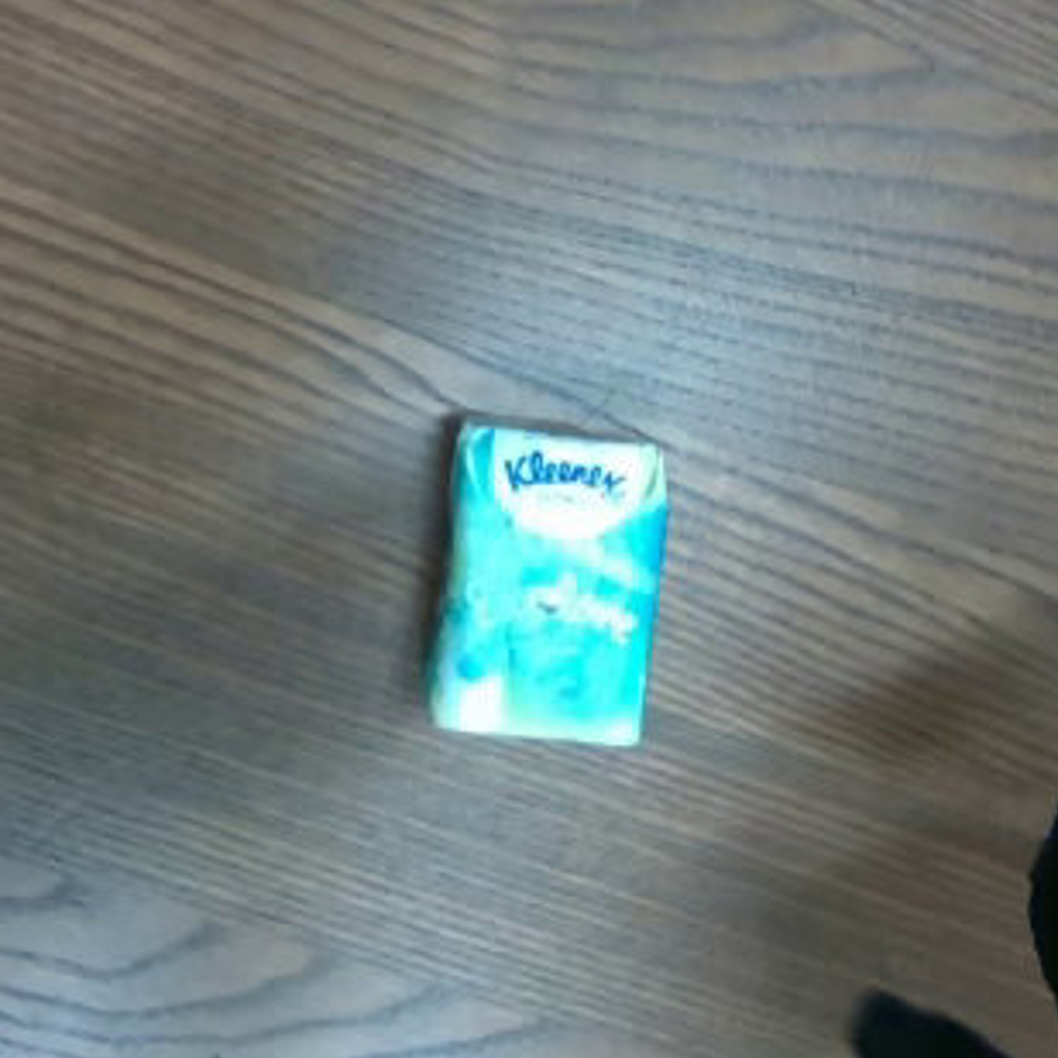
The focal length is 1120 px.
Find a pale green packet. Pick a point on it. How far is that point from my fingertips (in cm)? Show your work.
Where the fingertips would meet: pixel (488, 841), depth ≈ 9.5 cm
Pale green packet: pixel (558, 496), depth ≈ 26.8 cm
Forward = object depth − fingertip depth = 26.8 − 9.5 = 17.3 cm
Right of the fingertips ≈ 1.5 cm
Down from the fingertips ≈ -2.2 cm
Straight-line distance = √(forward² + right² + down²) = √(17.3² + 1.5² + (-2.2)²) = 17.5 cm
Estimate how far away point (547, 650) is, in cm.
26.9
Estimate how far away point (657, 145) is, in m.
0.29
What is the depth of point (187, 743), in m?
0.29
